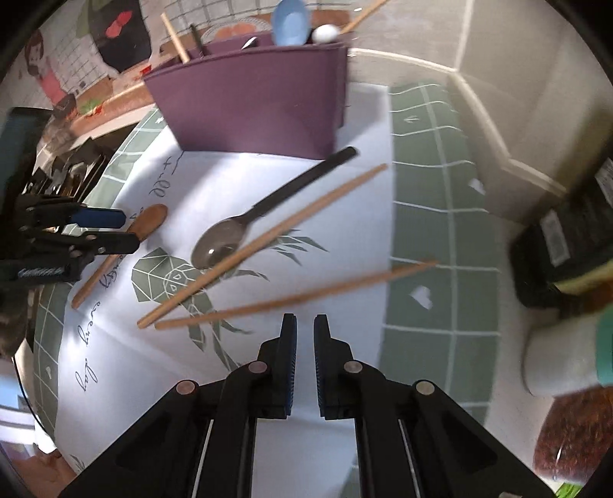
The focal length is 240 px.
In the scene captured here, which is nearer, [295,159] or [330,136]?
[330,136]

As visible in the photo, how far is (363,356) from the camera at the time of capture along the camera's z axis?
0.130m

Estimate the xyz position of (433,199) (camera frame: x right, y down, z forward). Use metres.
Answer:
(0.103, -0.049, 0.166)

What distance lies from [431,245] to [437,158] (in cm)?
9.0

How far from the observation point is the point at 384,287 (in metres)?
0.146

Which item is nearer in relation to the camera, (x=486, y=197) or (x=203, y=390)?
(x=203, y=390)

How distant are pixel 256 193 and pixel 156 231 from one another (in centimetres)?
9.9

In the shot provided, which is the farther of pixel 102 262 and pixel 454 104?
pixel 454 104

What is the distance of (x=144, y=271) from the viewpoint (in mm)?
168

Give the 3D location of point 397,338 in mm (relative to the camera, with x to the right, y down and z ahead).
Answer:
(56, 48, 132)

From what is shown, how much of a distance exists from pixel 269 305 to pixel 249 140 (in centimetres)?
14.7

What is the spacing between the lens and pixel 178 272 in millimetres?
164

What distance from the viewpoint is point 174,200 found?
7.64 inches

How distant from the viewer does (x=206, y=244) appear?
6.72 inches

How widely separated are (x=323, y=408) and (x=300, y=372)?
0.203 feet

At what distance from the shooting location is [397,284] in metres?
0.146

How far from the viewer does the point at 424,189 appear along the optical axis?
0.171 metres

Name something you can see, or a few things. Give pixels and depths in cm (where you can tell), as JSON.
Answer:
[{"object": "purple utensil holder", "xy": [252, 100], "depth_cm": 14.8}, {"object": "black box", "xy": [566, 238]}, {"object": "black handle", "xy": [305, 181], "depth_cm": 18.4}, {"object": "green checked mat", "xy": [428, 214], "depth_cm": 16.3}]
